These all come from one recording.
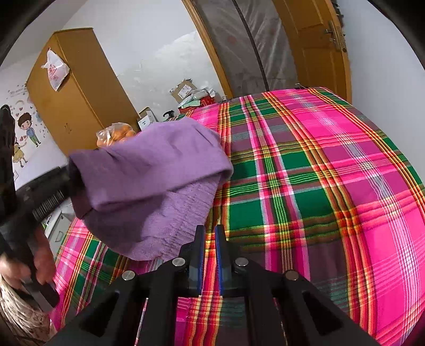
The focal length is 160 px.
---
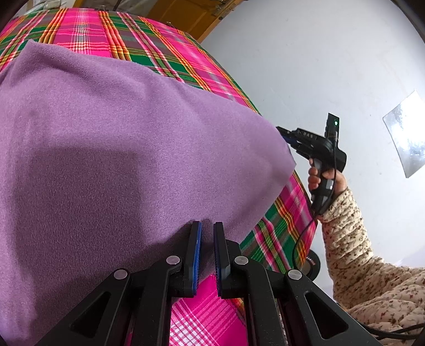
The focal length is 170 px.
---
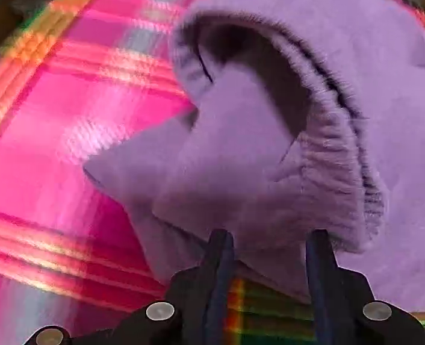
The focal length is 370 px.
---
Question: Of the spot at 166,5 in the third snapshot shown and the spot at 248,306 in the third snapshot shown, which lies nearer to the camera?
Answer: spot at 248,306 in the third snapshot shown

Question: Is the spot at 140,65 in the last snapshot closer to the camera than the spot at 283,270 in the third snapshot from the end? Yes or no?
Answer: no

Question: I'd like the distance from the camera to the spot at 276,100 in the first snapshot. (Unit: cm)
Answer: 37.3

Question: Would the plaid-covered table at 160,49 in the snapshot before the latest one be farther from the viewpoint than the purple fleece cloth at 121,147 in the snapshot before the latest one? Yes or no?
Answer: yes

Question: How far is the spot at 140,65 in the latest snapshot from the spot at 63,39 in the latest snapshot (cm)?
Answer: 6.4

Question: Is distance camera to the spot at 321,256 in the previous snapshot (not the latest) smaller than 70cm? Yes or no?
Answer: no

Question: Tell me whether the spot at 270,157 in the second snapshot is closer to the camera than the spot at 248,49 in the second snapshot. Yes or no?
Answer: yes

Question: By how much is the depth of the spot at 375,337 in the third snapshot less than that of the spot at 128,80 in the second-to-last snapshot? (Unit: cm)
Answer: 7.0

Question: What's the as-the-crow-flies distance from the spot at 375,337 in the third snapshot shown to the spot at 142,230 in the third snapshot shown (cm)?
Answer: 11.3

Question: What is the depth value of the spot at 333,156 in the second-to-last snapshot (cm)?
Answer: 27.1

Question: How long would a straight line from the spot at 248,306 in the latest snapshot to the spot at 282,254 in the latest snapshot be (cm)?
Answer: 3.0

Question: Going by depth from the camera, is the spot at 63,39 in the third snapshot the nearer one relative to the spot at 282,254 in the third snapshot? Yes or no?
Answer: no

